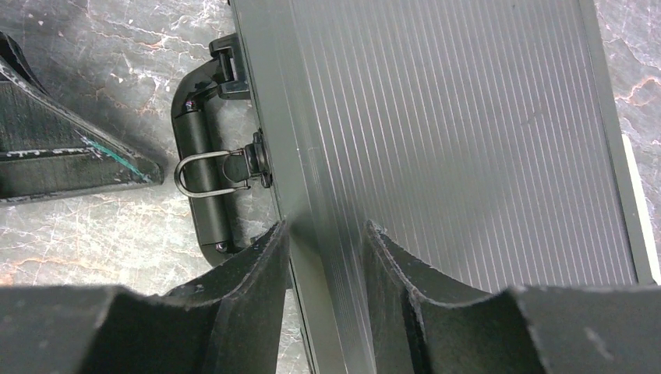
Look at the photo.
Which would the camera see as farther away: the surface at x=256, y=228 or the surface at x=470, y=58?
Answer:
the surface at x=256, y=228
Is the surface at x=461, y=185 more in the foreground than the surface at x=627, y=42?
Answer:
yep
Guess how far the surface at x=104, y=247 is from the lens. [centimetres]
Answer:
22.9 cm
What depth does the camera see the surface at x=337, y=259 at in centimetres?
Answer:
15.3 cm
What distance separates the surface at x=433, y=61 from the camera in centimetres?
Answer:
17.1 cm
